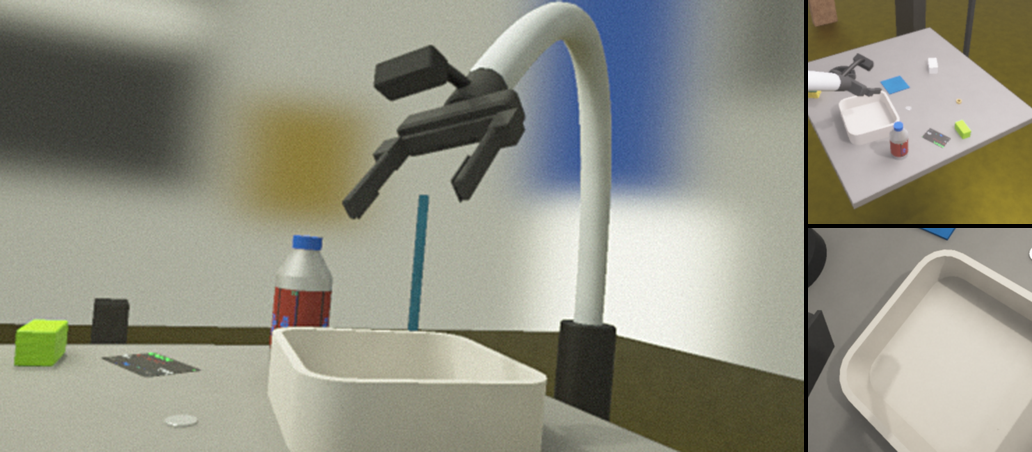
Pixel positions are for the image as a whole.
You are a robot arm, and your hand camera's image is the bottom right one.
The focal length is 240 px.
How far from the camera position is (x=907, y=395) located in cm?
26.0

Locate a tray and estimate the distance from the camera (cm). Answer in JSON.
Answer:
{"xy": [967, 384], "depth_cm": 24.4}

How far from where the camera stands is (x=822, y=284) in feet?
1.058

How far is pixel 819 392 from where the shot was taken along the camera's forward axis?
0.292m

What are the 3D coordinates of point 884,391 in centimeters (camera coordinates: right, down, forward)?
(-3.8, 5.5, 26.7)

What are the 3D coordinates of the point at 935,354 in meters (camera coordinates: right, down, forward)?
(0.017, 0.016, 0.259)

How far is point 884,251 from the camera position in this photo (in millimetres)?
306

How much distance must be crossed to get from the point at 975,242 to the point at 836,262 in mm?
190

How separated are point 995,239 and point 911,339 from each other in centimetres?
15.6

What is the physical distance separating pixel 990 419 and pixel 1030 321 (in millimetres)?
105

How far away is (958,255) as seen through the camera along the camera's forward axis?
0.730 feet

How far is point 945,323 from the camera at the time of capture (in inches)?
10.32

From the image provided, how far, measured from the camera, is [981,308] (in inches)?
10.01

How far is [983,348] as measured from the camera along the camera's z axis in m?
0.246

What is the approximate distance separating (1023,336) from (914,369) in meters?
0.121
